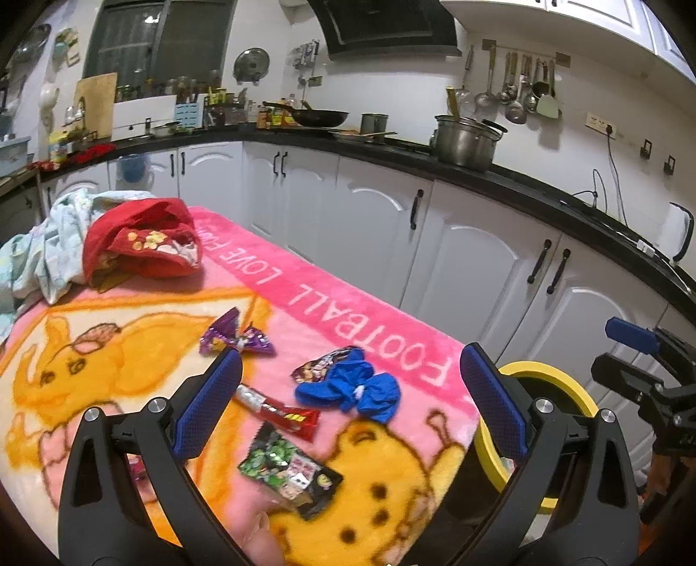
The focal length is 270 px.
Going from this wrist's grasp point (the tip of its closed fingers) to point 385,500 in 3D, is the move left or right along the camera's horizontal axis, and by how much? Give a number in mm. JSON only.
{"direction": "right", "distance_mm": 29}

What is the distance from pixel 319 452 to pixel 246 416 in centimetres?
7.1

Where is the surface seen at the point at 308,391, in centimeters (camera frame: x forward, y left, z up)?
(21.8, 3.5, -10.0)

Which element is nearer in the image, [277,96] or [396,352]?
[396,352]

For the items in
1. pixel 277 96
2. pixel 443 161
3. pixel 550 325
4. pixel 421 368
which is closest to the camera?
pixel 421 368

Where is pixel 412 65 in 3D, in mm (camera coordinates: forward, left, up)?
(1070, -343, 1123)

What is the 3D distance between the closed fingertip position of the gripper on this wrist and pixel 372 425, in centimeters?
13.4

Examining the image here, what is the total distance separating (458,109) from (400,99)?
2.344ft

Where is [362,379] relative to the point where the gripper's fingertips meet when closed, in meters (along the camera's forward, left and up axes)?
(0.105, -0.014, -0.060)

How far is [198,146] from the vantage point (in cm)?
119.3

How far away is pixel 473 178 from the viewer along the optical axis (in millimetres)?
609

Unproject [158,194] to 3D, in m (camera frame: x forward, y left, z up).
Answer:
(1.135, 1.023, 0.447)

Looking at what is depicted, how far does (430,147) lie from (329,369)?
1132mm

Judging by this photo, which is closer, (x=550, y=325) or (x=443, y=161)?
(x=550, y=325)

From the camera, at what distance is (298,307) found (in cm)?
35.0

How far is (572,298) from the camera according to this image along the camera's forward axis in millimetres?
501

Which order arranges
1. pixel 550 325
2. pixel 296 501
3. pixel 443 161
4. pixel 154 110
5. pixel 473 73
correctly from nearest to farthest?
pixel 296 501
pixel 550 325
pixel 443 161
pixel 473 73
pixel 154 110

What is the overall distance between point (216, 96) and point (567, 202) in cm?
219.5

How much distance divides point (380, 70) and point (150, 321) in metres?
1.62

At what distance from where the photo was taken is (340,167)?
93.9cm

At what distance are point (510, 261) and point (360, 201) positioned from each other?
0.54 meters

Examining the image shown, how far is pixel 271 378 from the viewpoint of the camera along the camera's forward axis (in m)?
0.25

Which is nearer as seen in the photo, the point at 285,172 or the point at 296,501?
the point at 296,501

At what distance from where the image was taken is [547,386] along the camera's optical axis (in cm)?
34.8

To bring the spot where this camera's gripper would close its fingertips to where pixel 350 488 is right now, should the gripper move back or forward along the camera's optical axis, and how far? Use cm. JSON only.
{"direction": "forward", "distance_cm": 3.0}

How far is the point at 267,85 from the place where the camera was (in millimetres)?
1697

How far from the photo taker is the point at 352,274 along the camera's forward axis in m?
1.07
